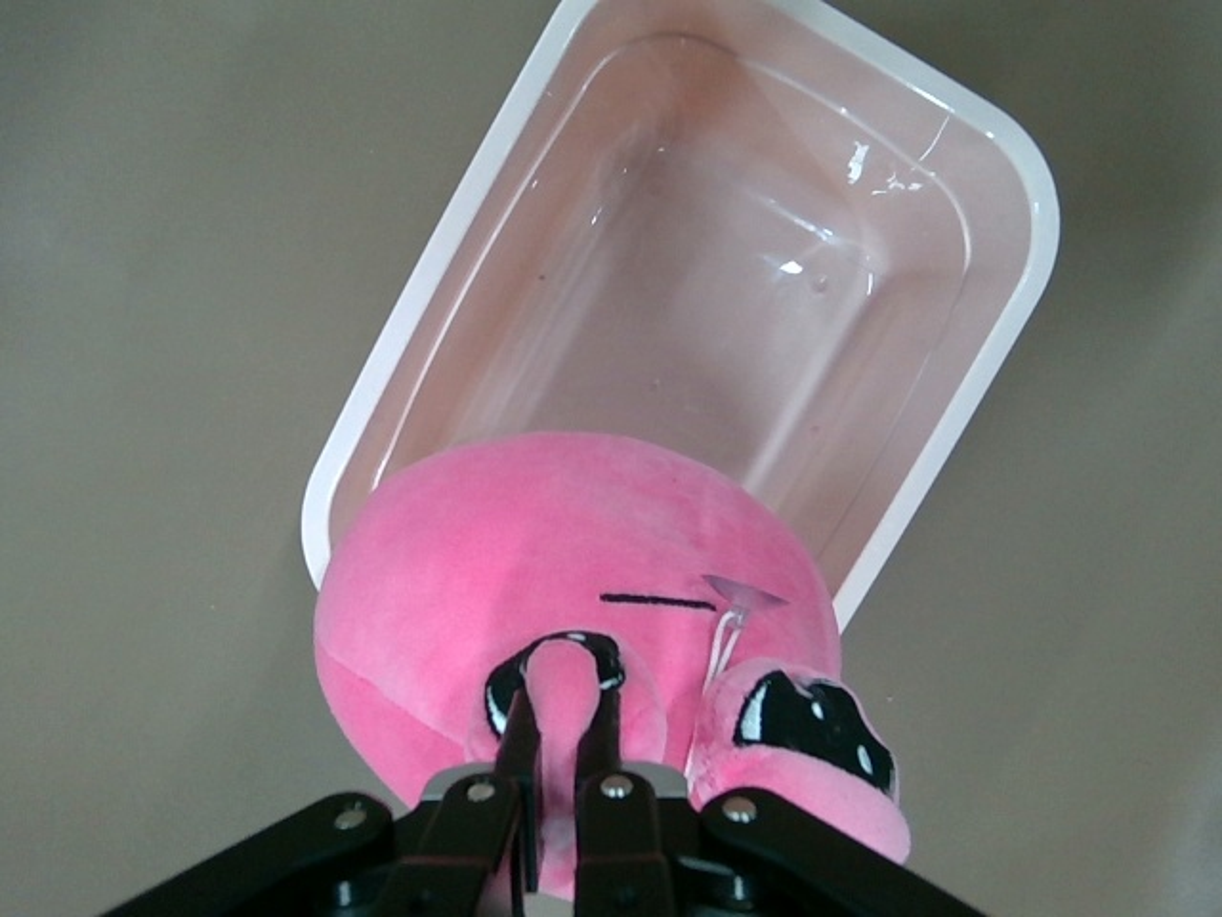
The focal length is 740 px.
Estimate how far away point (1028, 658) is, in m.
0.468
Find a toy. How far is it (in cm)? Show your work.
Location: (566, 568)
Edge pixels: (323, 687), (837, 633)
Apparent span = sqrt((837 - 323)**2 + (687 - 633)**2) = 517 px
Actual span ~ 15.0 cm
Distance = focal length * actual span / apparent span = 740 * 15.0 / 517 = 21.5 cm
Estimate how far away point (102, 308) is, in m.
0.442
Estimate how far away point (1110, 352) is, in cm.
44.7
